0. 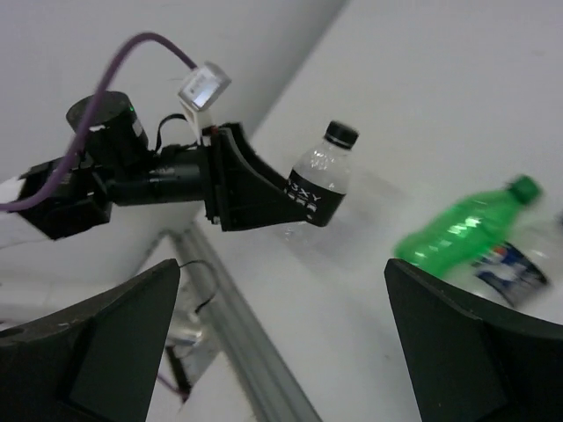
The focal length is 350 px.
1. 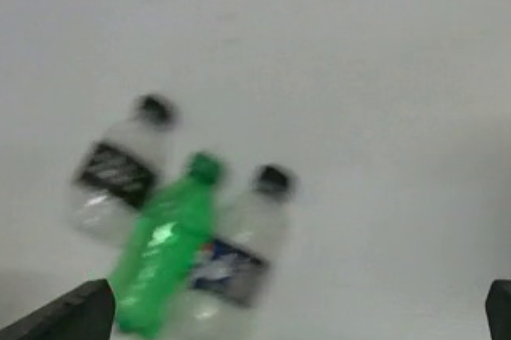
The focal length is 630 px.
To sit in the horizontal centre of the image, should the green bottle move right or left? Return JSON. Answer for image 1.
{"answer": "right"}
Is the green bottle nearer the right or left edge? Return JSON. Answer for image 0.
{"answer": "right"}
